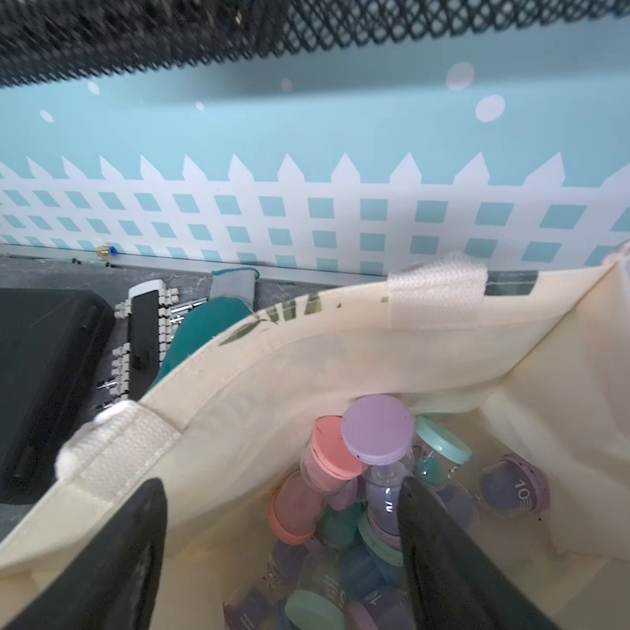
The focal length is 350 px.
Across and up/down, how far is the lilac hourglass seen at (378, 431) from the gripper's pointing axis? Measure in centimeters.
5.6 centimeters to the right; 7.1 centimeters down
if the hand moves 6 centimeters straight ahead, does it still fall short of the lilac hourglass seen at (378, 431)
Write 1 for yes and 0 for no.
1
